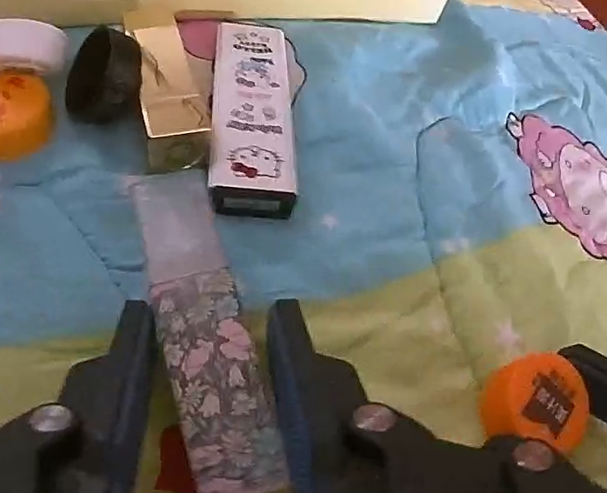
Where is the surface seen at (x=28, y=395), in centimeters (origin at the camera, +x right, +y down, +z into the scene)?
(-6.3, 3.7, 11.1)

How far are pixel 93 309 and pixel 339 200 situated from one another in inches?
3.10

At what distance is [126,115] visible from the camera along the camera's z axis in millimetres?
150

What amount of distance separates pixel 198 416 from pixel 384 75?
0.486ft

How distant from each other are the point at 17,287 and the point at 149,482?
60mm

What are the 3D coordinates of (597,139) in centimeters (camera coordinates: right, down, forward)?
(14.0, -4.5, 22.1)

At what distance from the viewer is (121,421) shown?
0.269 feet

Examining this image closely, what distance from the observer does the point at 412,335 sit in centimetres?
14.5

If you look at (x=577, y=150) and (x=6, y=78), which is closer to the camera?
(x=6, y=78)

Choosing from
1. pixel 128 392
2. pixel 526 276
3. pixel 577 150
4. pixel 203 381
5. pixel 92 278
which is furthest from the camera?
pixel 577 150

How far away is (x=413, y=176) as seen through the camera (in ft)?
0.578

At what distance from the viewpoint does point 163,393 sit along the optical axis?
0.121 metres

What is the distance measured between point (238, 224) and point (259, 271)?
0.015 meters

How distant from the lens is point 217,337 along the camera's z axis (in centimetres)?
11.5

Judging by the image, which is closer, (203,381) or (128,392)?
(128,392)

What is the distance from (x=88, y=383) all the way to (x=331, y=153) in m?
0.109

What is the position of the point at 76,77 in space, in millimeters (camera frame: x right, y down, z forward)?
(-71, -53, 151)

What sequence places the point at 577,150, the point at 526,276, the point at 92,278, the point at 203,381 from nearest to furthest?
1. the point at 203,381
2. the point at 92,278
3. the point at 526,276
4. the point at 577,150

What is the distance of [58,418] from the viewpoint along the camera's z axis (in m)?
0.077

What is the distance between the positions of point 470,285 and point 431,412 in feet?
0.140

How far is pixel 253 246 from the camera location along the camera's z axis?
14.7 cm

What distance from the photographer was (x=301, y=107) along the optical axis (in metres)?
0.178

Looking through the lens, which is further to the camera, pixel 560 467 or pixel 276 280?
pixel 276 280
